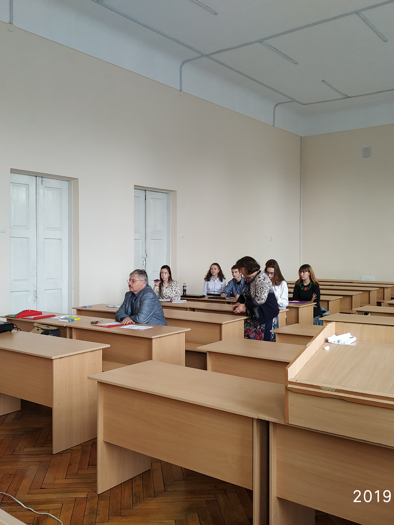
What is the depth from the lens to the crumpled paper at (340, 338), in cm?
251.5
